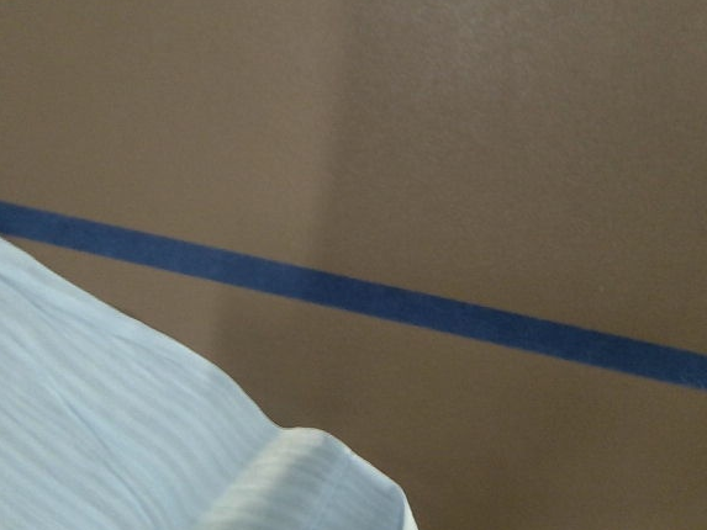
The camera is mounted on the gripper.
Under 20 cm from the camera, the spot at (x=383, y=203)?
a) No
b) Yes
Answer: b)
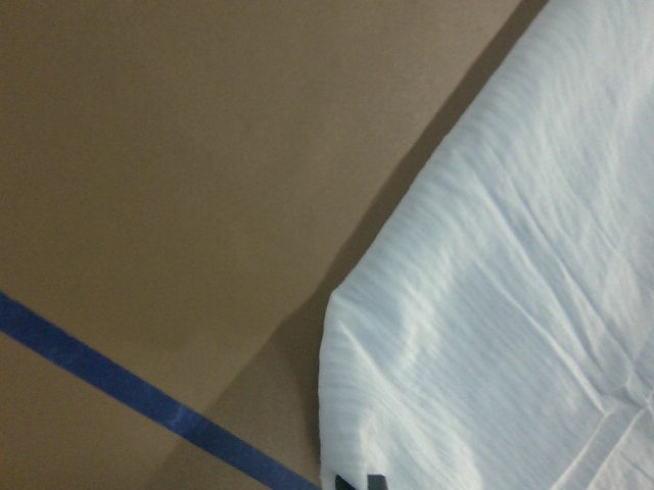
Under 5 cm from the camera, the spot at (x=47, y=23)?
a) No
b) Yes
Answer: a)
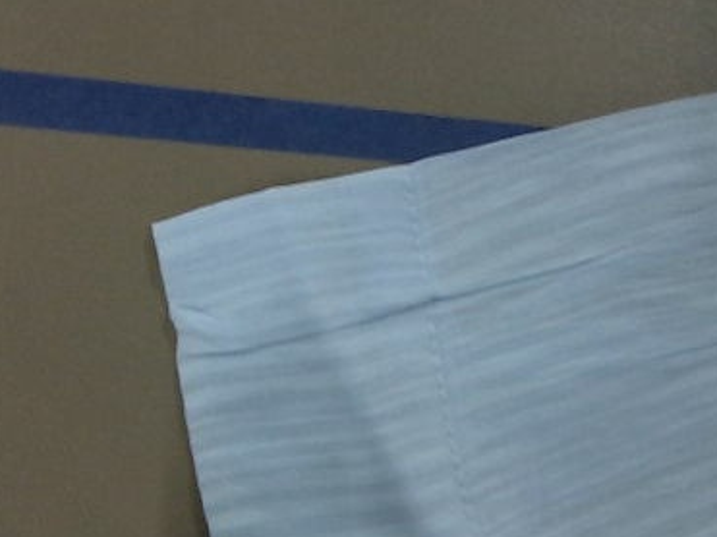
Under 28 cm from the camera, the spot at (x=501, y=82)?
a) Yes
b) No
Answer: a)
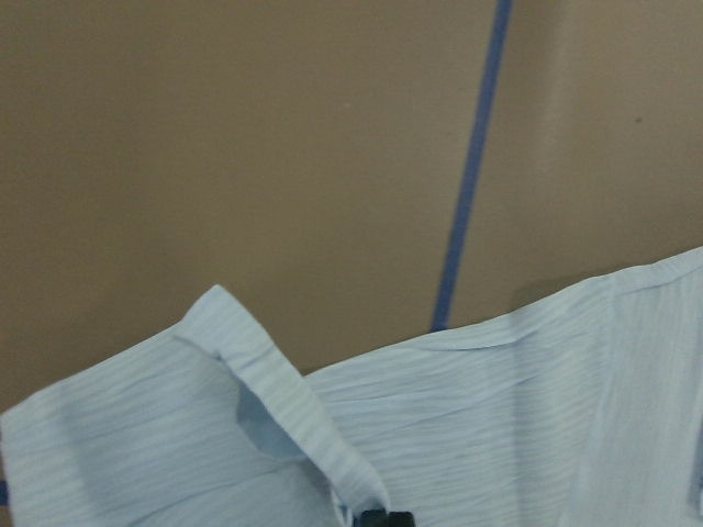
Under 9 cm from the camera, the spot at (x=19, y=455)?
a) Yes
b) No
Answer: b)
